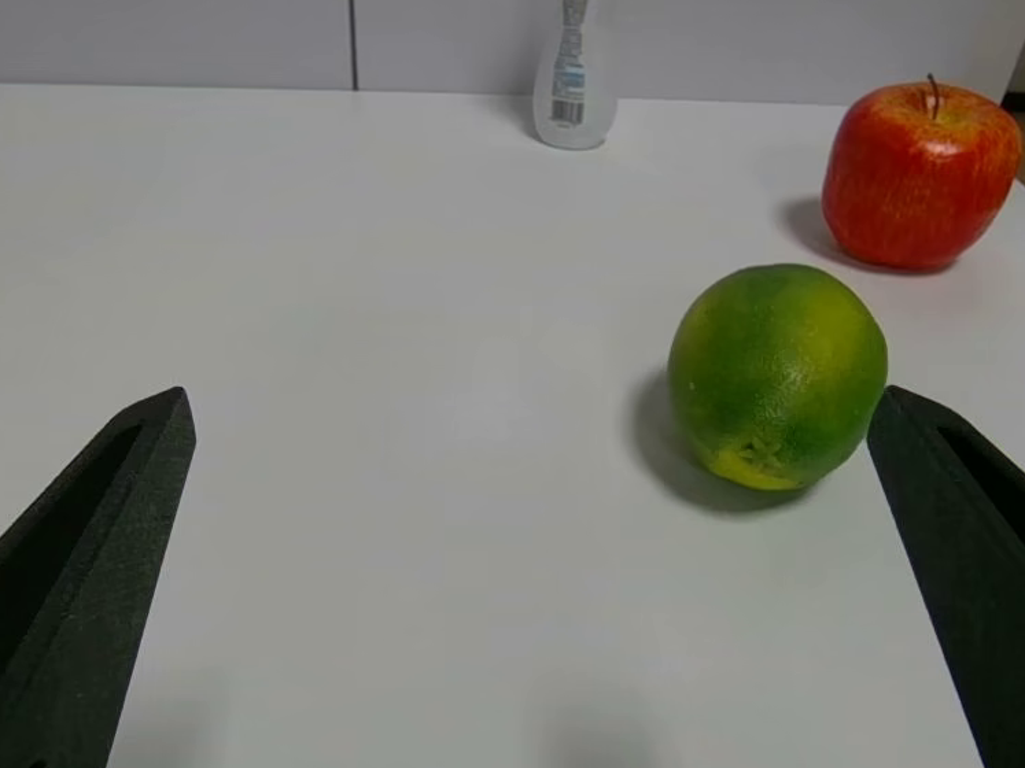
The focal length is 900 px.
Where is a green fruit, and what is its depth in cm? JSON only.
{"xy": [777, 350], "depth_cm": 26.7}
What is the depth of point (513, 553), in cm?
27.7
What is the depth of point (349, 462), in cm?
31.0
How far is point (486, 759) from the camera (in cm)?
22.3
